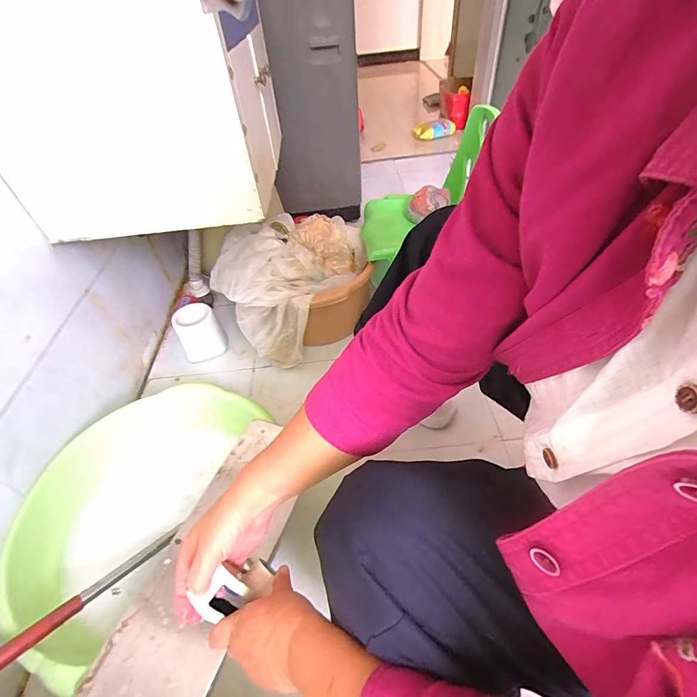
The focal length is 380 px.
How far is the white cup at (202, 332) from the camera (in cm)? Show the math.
Endpoints: (186, 304), (212, 359)
Real size ≈ 17.3 cm
Size in the image = sqrt((212 - 186)^2 + (359 - 304)^2) = 61 px
Distance = focal length * real size / size in the image = 380 * 17.3 / 61 = 107.8 cm
